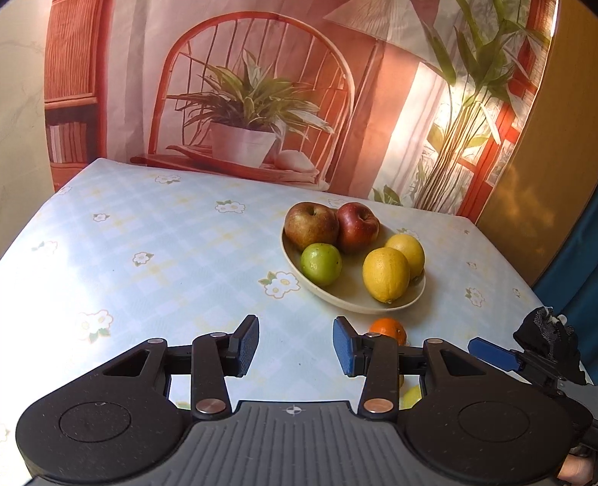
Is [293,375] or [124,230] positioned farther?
[124,230]

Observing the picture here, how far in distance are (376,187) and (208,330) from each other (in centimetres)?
56.4

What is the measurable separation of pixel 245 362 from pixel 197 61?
557 millimetres

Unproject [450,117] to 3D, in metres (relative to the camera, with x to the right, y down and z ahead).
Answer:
(0.363, -0.305, 0.569)

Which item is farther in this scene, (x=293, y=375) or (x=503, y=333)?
(x=503, y=333)

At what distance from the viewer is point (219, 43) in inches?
17.02

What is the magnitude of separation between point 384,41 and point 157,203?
52.2 centimetres

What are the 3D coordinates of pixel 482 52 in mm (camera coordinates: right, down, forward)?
(435, -457, 456)

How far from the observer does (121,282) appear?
0.256 metres

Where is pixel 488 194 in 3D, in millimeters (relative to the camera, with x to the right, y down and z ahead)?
(569, -150, 712)

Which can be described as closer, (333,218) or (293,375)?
(293,375)

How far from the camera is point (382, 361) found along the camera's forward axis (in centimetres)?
8.2

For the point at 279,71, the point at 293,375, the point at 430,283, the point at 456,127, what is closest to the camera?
the point at 293,375

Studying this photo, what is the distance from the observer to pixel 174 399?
0.182 metres

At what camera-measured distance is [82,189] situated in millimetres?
366

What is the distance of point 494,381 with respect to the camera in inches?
2.29

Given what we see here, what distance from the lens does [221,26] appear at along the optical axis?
0.409 meters

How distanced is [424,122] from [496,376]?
653 millimetres

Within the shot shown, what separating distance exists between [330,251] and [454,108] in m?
0.538

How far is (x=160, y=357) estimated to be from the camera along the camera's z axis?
7.7 cm

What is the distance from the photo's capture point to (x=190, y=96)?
0.493m

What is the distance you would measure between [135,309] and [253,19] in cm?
51.7

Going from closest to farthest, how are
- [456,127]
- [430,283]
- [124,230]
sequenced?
[124,230], [430,283], [456,127]
